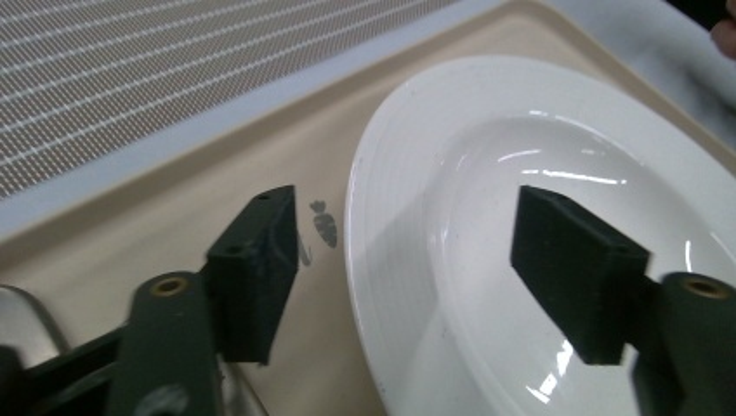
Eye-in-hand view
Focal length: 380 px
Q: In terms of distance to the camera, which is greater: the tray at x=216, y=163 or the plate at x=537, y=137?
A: plate
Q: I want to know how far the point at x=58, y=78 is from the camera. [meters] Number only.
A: 0.146
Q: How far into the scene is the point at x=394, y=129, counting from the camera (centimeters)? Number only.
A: 12.3
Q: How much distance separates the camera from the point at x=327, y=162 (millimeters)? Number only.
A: 162
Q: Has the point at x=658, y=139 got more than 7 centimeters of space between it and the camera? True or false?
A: True.
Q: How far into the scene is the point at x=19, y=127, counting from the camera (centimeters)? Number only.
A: 13.3
